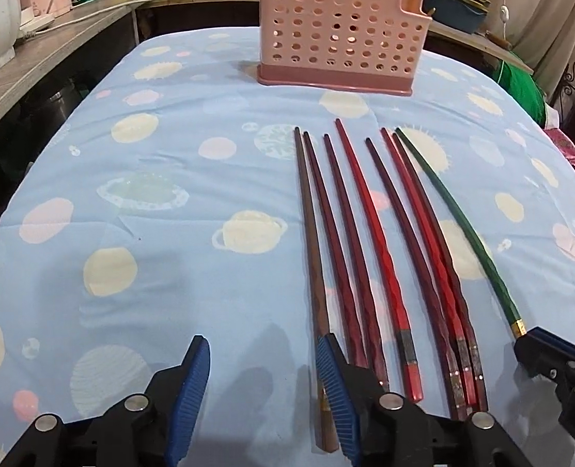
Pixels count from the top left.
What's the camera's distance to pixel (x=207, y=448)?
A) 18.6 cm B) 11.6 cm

B

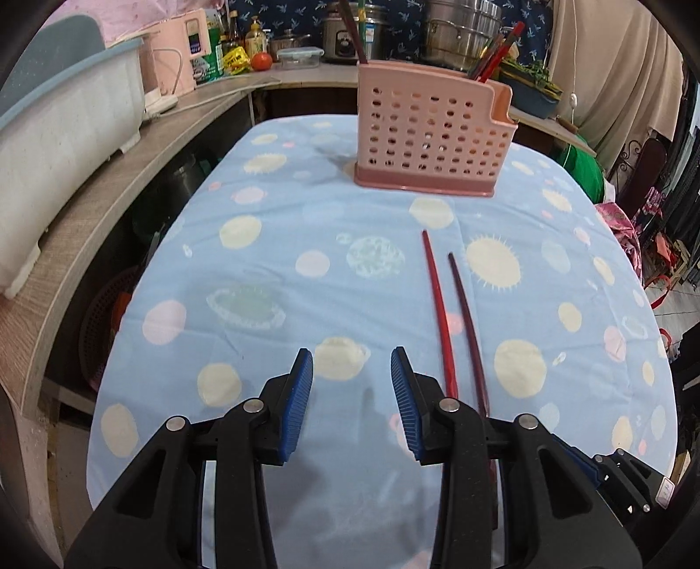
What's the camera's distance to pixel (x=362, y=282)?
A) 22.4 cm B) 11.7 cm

A

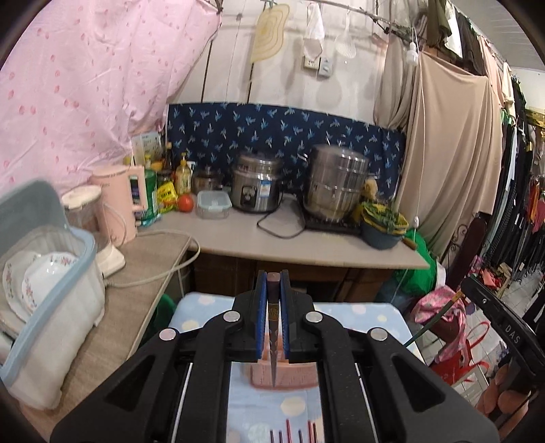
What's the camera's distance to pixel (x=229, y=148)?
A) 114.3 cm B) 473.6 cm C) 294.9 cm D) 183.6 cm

A

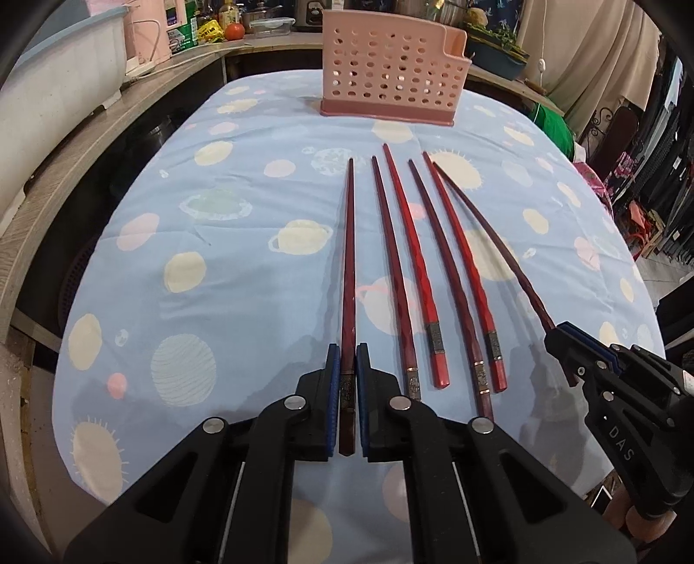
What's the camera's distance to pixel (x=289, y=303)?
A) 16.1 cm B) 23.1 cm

A

